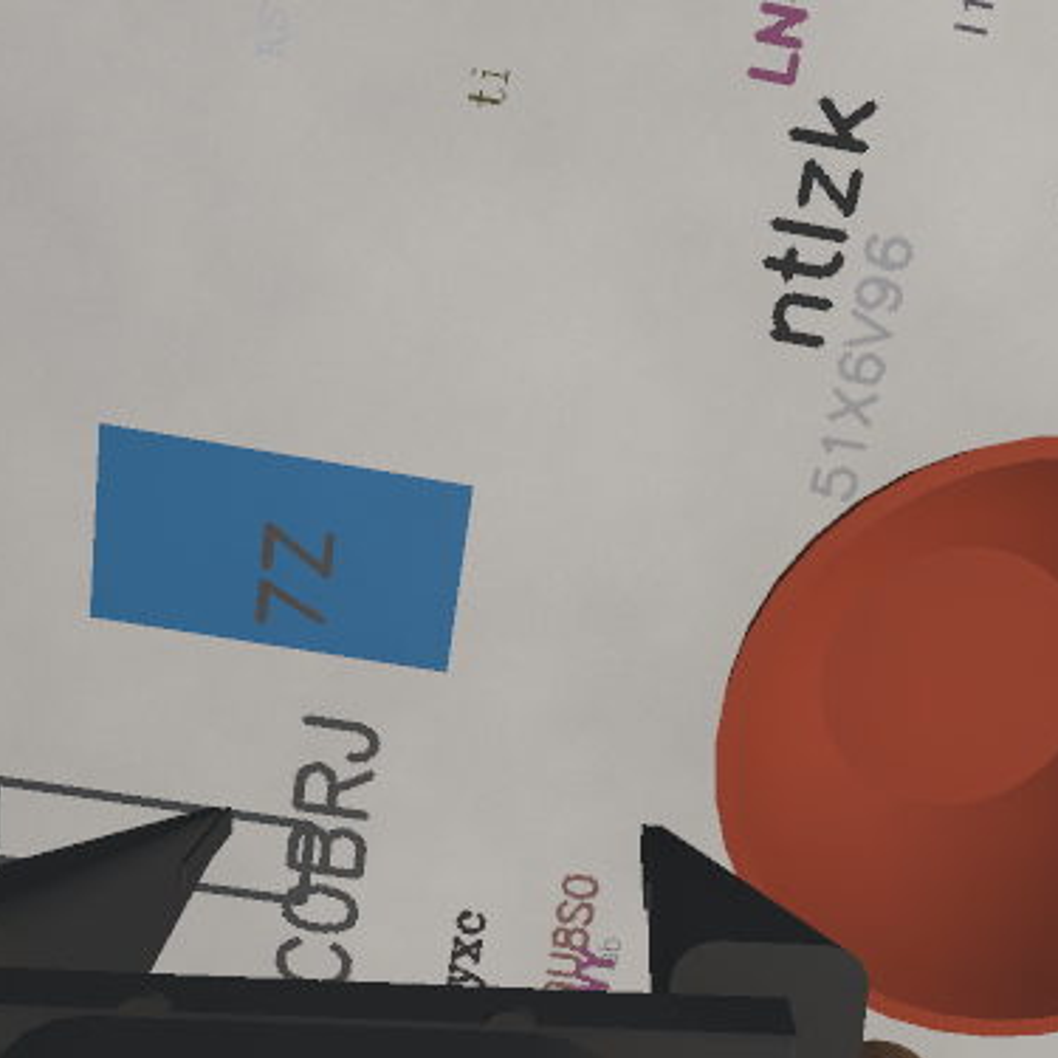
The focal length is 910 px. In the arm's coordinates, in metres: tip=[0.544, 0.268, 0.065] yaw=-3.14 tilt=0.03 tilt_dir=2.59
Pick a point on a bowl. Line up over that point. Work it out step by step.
Bowl: at (1036, 732)
Going straight down, the gripper lands at: (459, 757)
Gap right in the picture ≈ 0.102 m
Gap up in the picture ≈ 0.011 m
Picture right, in the arm's axes = (cos(yaw), sin(yaw)) = (cos(-3.14), sin(-3.14)) = (-1.000, -0.002)
Picture up, in the arm's axes = (-sin(yaw), cos(yaw)) = (0.002, -1.000)
Move = gap right * picture right + gap up * picture up = 0.102 * (-1.000, -0.002) + 0.011 * (0.002, -1.000) = (-0.102, -0.011) m
Target = tip + move = (0.544, 0.268) + (-0.102, -0.011) = (0.442, 0.257) m
Distance to move = sqrt((-0.102)^2 + (-0.011)^2) = 0.103 m
Lined up to begin with (within 0.02 m)? 0.103 >= 0.02, so no
